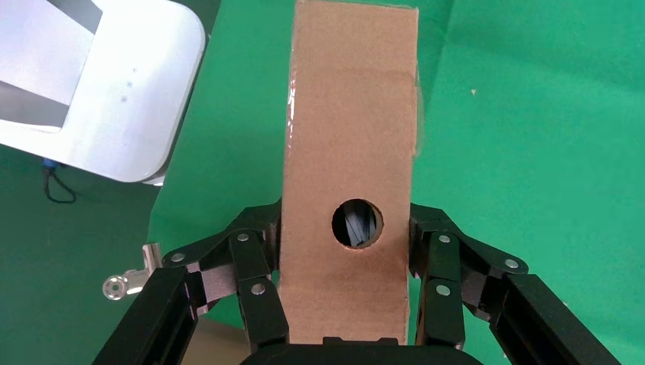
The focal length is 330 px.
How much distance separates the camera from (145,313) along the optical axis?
0.275 ft

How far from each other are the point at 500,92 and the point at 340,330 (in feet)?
1.11

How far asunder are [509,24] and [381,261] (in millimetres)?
366

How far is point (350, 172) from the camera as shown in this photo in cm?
13.1

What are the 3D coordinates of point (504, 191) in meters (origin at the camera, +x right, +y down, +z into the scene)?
(0.195, 0.010, 0.354)

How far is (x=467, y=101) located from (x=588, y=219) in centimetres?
17.8

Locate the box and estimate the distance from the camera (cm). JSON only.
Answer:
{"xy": [353, 115], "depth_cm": 13.2}

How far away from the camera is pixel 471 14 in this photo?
375 millimetres

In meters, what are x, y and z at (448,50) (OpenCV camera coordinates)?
(0.141, -0.148, 0.371)

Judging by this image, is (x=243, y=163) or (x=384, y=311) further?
(x=243, y=163)

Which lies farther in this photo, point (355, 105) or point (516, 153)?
point (516, 153)

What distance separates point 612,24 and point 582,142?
134mm

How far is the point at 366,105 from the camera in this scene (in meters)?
0.13

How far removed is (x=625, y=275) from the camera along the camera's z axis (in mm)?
339

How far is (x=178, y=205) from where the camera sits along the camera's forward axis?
381 mm

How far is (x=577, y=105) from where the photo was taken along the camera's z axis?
0.36 m

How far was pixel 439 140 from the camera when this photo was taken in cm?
36.5
